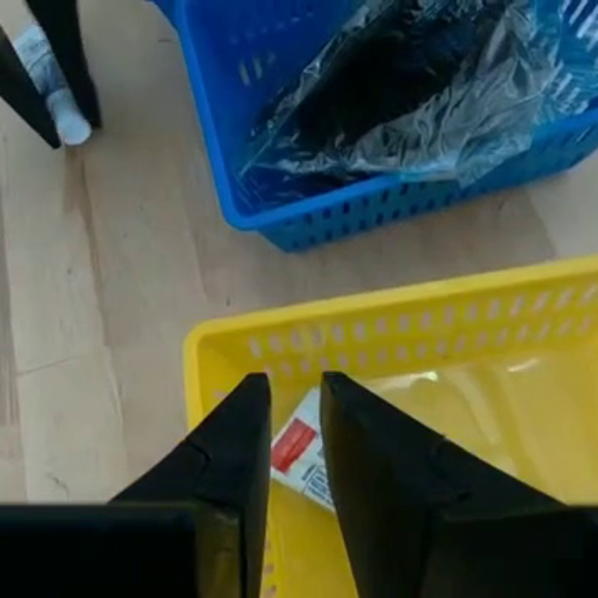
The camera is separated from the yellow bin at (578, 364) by nineteen centimetres.
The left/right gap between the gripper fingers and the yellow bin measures eleven centimetres to the right.
